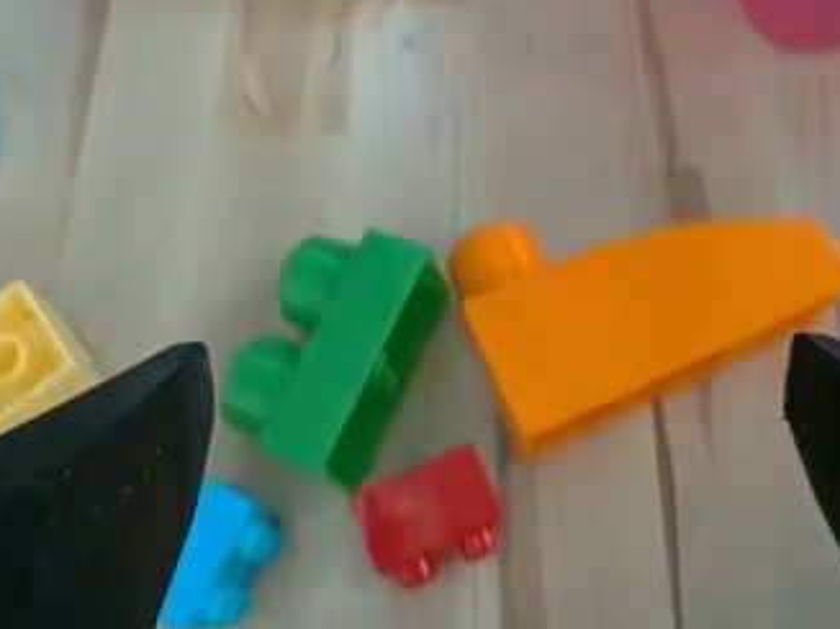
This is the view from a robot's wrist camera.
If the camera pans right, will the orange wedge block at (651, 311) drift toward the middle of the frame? yes
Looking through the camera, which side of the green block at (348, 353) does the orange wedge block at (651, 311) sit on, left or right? right
